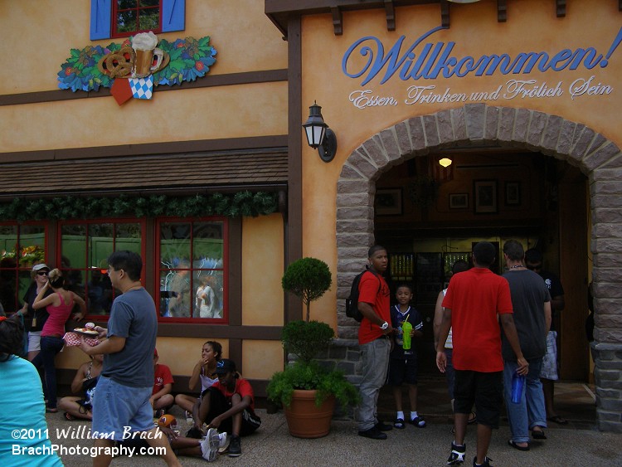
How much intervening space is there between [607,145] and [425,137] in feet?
6.00

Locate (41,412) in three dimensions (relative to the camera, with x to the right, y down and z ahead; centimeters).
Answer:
(-134, 89, 330)

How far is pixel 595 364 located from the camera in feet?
22.0

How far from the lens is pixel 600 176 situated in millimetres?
6742

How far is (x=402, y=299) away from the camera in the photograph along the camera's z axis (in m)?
7.27

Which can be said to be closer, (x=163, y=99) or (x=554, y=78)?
(x=554, y=78)

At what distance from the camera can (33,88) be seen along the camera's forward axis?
9617 mm

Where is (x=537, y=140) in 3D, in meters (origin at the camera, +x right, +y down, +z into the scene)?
(2.35, -0.96, 6.90)

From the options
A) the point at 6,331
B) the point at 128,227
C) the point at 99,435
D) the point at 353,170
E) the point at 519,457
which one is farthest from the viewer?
the point at 128,227

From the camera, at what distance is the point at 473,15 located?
715 cm

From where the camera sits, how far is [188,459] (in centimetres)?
609

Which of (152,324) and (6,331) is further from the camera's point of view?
(152,324)

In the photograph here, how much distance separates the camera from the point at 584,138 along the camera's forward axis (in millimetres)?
6793

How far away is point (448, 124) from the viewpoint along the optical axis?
279 inches

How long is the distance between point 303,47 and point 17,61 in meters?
4.69

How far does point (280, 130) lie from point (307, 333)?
3.03m

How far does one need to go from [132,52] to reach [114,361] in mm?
5735

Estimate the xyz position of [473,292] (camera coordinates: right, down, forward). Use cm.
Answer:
(134, 48, 548)

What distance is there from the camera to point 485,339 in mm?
5383

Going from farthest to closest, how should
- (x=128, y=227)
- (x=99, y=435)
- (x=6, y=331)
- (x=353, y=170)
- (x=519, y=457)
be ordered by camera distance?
(x=128, y=227) > (x=353, y=170) > (x=519, y=457) > (x=99, y=435) > (x=6, y=331)

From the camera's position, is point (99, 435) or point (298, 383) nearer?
point (99, 435)

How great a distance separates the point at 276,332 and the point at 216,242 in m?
1.40

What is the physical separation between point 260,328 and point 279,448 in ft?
6.77
